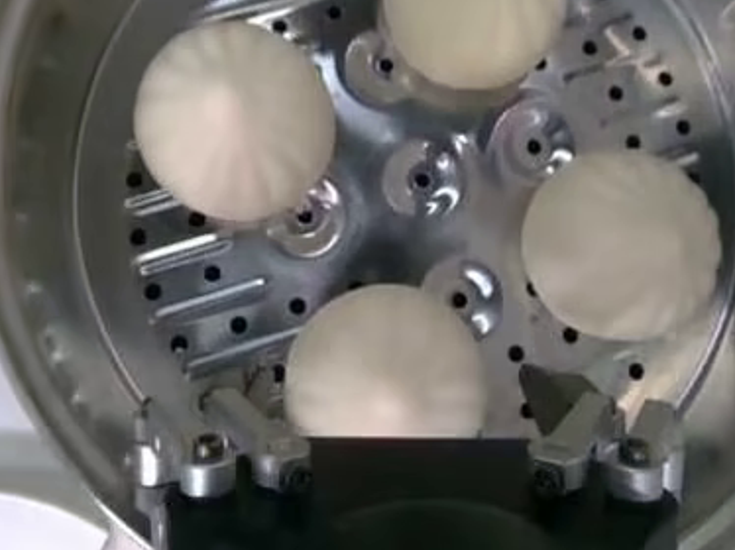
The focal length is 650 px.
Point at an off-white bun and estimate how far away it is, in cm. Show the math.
Position in the image: (232, 107)
Edges: (143, 76), (324, 167)
Size in pixels = √((324 - 143)² + (167 - 76)²) = 203 px
True size ≈ 7.3 cm
Distance from the camera = focal length · true size / size in pixels = 650 · 7.3 / 203 = 23.4 cm
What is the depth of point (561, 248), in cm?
24.3
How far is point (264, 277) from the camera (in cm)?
26.2
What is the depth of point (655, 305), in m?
0.234
